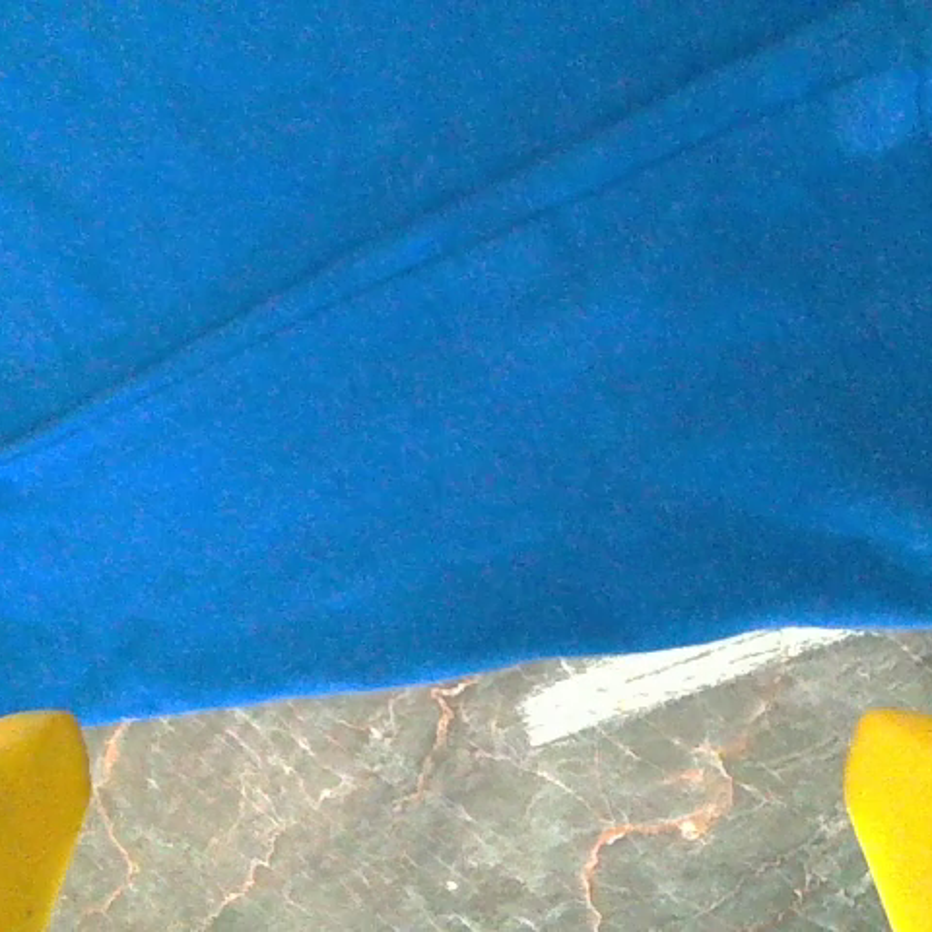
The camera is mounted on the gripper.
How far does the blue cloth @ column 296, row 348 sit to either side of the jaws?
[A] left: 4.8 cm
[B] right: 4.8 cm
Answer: A
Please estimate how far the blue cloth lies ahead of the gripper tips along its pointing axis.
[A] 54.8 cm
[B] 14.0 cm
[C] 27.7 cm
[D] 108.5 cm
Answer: B
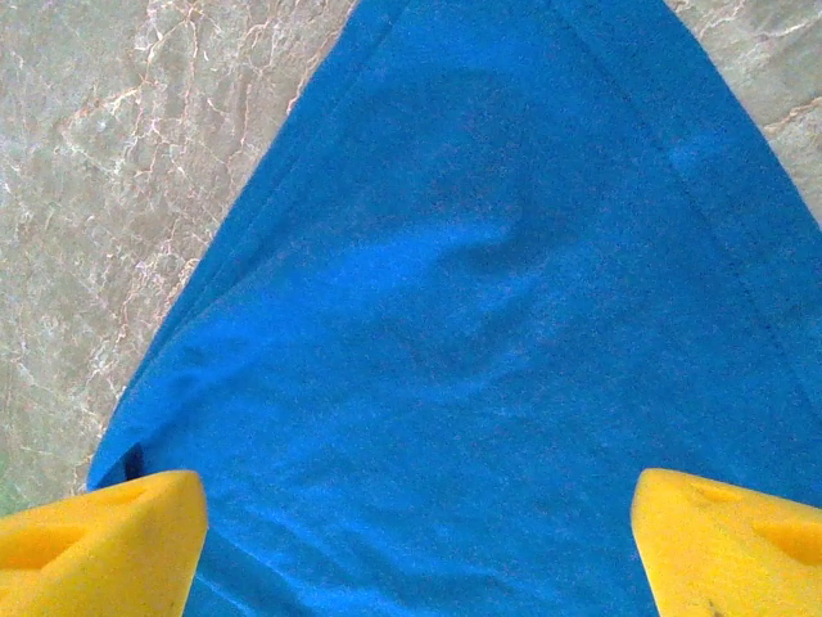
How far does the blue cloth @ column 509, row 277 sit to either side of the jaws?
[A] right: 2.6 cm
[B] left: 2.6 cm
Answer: A
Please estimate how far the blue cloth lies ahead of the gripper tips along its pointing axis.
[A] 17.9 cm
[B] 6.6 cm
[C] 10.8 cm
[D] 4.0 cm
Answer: B
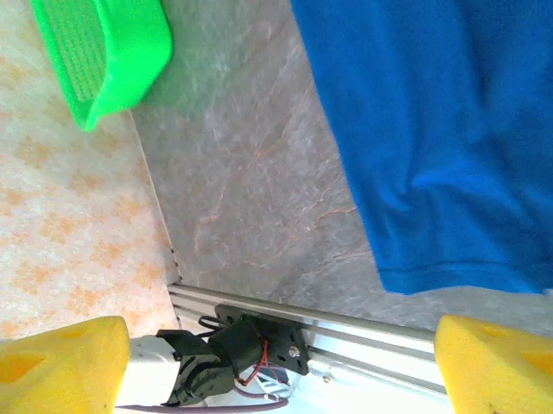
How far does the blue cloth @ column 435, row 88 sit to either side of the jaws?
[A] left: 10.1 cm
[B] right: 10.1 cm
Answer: B
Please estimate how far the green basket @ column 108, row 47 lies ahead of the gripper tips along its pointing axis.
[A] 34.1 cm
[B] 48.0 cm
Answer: A
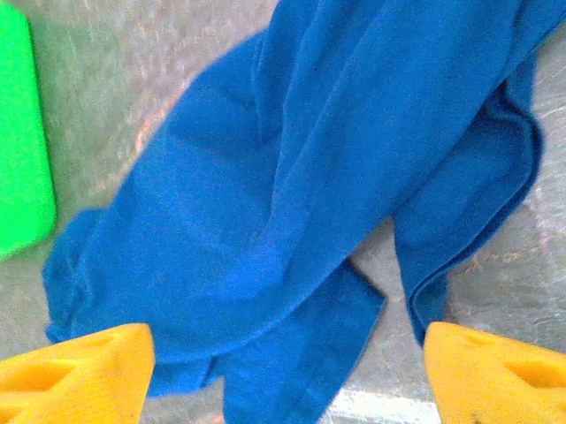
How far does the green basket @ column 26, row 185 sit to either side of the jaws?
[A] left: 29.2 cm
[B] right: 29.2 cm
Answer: A
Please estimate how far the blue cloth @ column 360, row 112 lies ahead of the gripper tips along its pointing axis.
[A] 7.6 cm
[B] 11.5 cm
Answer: B
